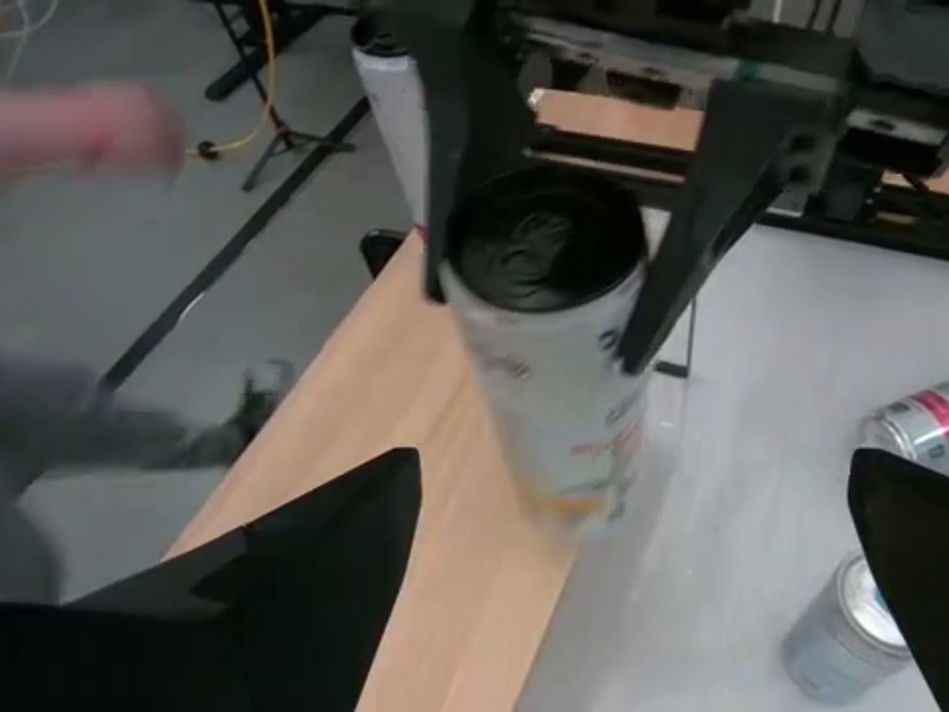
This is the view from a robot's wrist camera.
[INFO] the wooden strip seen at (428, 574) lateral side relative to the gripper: Left
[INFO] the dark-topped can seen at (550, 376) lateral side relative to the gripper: Left
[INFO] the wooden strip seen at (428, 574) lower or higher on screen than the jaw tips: Lower
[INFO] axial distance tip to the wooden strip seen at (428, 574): 0.157 m
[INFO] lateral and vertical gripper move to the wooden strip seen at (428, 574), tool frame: Left by 0.079 m; down by 0.145 m
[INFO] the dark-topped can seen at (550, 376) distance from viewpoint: 0.176 m
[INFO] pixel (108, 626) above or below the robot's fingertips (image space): Below
